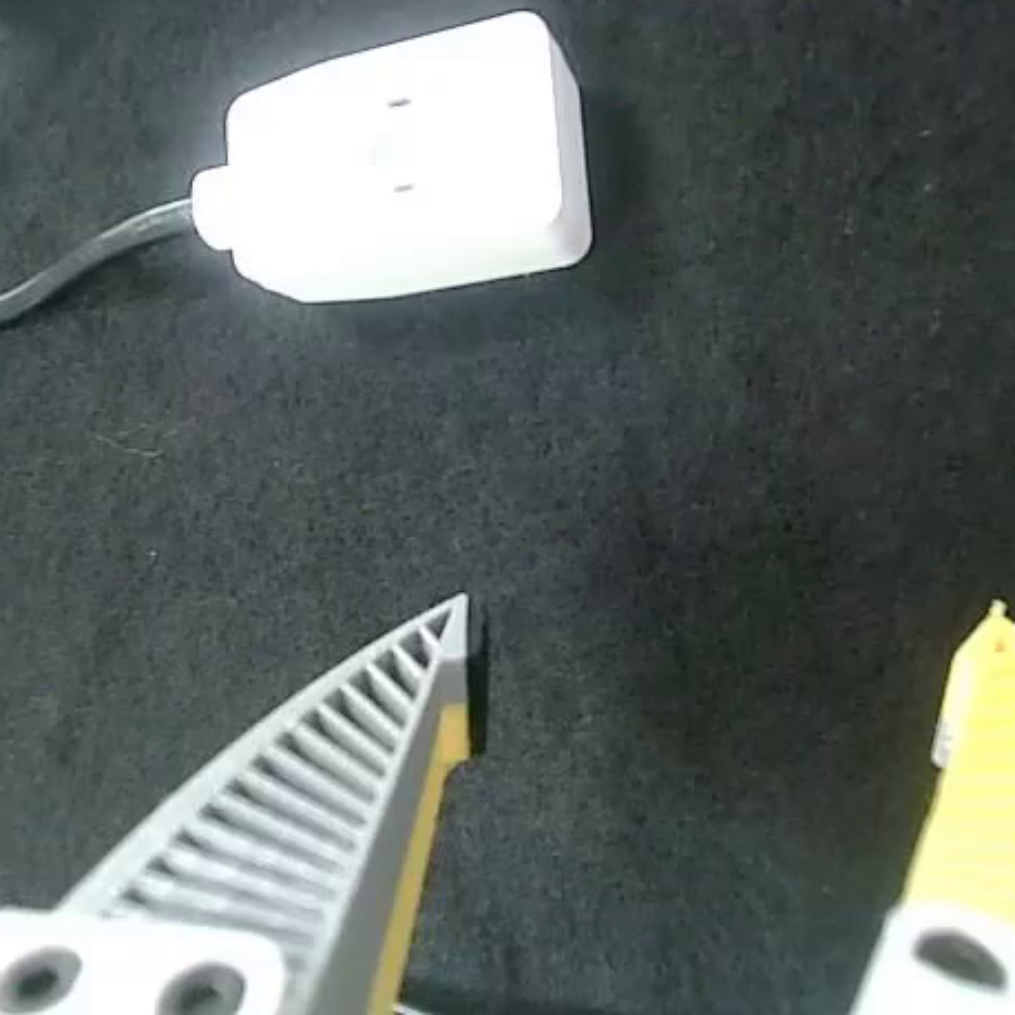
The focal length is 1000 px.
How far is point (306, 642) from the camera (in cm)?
13.6
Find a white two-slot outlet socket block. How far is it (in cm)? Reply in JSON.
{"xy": [396, 164], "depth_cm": 11.7}
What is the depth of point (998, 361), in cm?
11.1
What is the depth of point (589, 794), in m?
0.122
